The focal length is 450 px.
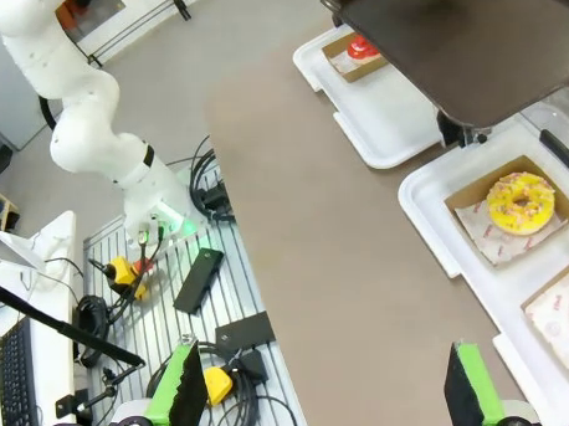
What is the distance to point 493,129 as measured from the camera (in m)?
0.642

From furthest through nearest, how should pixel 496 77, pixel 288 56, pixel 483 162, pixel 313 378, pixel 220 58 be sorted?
pixel 220 58 > pixel 288 56 > pixel 483 162 > pixel 313 378 > pixel 496 77

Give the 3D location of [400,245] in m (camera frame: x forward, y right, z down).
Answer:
(0.630, 0.166, 0.046)

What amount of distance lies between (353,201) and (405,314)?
21.5cm

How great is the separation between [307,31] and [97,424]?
3.427ft

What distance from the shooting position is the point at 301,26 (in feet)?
9.213

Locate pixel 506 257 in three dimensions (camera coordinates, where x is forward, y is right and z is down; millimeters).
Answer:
(531, 285, 56)

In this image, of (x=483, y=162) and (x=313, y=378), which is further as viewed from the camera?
(x=483, y=162)

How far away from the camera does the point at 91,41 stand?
397.4cm

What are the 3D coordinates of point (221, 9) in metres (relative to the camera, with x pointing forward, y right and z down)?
(3.568, -0.544, -1.740)

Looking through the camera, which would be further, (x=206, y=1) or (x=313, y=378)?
(x=206, y=1)

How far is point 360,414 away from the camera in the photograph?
0.519 metres

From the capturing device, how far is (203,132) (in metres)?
2.584

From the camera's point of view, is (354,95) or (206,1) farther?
(206,1)

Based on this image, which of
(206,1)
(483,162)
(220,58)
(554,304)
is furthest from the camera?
(206,1)

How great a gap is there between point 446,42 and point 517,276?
30.2 centimetres

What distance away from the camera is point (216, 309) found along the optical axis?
89.8 centimetres

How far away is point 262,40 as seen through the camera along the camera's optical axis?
2.923 metres

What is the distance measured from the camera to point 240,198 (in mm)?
832

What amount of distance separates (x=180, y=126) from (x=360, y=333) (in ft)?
7.852

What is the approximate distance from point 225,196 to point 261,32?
91.29 inches

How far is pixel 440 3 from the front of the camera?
0.518 m

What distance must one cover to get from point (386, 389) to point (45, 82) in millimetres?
802
